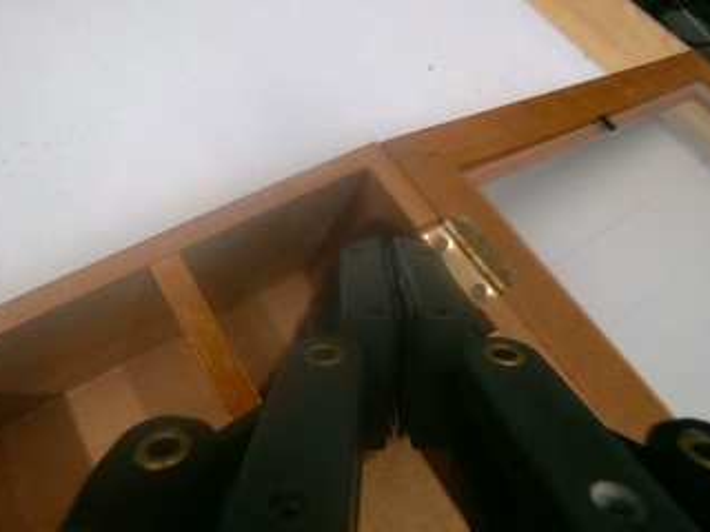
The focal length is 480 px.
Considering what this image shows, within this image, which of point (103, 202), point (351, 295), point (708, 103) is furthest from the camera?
point (708, 103)

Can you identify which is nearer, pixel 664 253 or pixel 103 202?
pixel 103 202

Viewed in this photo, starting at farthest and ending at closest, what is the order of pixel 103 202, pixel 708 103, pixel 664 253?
pixel 708 103, pixel 664 253, pixel 103 202

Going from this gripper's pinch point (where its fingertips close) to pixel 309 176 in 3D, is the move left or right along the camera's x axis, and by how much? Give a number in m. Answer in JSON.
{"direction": "left", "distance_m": 0.019}

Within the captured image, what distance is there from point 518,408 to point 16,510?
5.20 inches

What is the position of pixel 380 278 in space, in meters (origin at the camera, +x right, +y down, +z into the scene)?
(0.005, 0.002, 0.092)

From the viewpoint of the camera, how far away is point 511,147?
157mm

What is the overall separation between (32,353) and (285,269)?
0.240ft

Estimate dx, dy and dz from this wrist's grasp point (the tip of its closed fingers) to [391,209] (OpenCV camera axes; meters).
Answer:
(0.003, -0.022, 0.019)

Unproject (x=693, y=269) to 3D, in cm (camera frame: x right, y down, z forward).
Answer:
(13.7, 0.1, 19.7)

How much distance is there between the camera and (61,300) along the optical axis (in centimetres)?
10.4

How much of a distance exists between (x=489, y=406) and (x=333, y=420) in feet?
0.068

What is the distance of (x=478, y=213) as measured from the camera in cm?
13.5

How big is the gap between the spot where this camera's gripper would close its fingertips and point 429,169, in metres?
0.046

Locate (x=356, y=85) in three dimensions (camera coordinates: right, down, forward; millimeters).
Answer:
(0, -82, 218)

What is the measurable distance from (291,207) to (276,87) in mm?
105

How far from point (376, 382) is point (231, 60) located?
0.184 meters

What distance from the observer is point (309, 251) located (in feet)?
0.514

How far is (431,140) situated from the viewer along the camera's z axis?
14.7 centimetres

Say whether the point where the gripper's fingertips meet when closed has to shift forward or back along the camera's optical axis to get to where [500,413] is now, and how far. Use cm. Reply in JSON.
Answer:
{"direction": "back", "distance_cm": 5.1}

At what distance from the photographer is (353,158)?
134 mm

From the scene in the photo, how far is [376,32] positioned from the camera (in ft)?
0.775

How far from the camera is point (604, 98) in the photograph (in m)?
0.188

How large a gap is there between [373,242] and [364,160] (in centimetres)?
2.4

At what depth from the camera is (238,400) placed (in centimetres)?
9.9

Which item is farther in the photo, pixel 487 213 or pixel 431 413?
pixel 487 213

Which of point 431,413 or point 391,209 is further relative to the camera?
point 391,209
